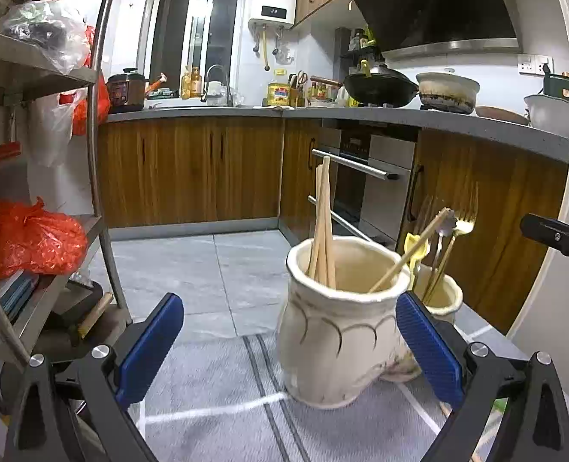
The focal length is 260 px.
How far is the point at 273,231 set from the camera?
1.77m

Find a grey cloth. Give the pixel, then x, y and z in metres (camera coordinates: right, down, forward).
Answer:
[248,427], at (-0.030, 0.161, 0.172)

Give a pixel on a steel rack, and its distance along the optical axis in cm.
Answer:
[94, 149], 58.8 cm

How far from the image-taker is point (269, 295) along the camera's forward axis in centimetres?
116.6

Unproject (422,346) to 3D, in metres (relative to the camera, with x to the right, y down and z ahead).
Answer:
(0.051, 0.043, 0.082)

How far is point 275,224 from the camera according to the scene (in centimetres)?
177.3

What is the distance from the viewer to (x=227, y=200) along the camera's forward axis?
1.60m

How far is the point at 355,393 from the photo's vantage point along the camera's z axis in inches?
7.06

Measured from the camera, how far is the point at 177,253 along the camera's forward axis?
4.657 feet

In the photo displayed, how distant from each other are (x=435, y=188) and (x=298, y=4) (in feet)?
6.19

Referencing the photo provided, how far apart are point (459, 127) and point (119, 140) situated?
61.48 inches

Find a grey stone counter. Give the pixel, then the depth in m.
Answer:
(419, 118), 0.541 m

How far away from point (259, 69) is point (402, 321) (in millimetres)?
2163

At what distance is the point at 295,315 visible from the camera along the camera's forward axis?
0.17 metres

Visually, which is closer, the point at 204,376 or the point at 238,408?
the point at 238,408

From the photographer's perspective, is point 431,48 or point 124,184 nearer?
point 431,48

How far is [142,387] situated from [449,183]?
64.0cm

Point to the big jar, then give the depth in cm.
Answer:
[334, 328], 14.9 cm

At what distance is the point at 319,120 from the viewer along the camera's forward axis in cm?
110.4

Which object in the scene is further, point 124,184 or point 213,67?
point 213,67

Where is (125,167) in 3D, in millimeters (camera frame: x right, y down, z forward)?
(-923, -361, 1302)
